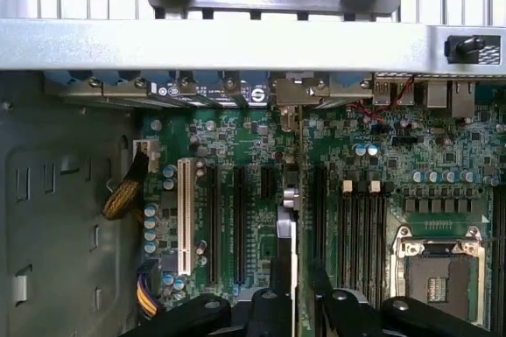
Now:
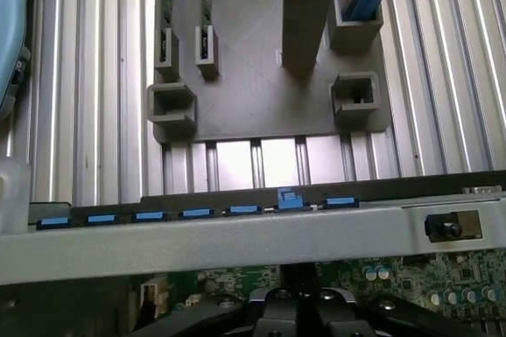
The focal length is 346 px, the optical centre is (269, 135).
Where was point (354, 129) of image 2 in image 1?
[359, 10]
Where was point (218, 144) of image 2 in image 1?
[215, 14]
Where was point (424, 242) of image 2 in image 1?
[441, 62]
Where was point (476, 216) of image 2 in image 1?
[498, 42]
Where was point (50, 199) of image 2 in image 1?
hidden
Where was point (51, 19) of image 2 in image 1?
out of view
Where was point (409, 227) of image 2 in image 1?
[428, 45]
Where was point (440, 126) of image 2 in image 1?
[448, 16]
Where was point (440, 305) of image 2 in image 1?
[420, 183]
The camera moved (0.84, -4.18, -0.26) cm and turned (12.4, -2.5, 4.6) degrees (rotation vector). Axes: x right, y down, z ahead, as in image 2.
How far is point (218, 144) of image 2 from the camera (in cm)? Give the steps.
Match in image 1: (215, 14)
Lens distortion: small
With the camera's turn undone = (215, 14) rotated by (-12.4, 2.5, -4.6) degrees = (227, 97)
Disparity in y = 97 - 144 = -47 px
Pixels from centre = 97 - 135 = -38 px
Depth = (focal length * move down - pixels from centre * move ahead) / disparity = (346 * (-4.18) - (-38) * (-0.26)) / (-47) = (-1446.28 - 9.88) / (-47) = -1456.16 / (-47) = 31.0 cm
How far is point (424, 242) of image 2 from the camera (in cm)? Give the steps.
Match in image 1: (441, 62)
Lens distortion: small
With the camera's turn undone = (441, 62) rotated by (-12.4, 2.5, -4.6) degrees = (452, 123)
Disparity in y = 123 - 242 = -119 px
Pixels from centre = 123 - 135 = -12 px
Depth = (focal length * move down - pixels from centre * move ahead) / disparity = (346 * (-4.18) - (-12) * (-0.26)) / (-119) = (-1446.28 - 3.12) / (-119) = -1449.4 / (-119) = 12.2 cm
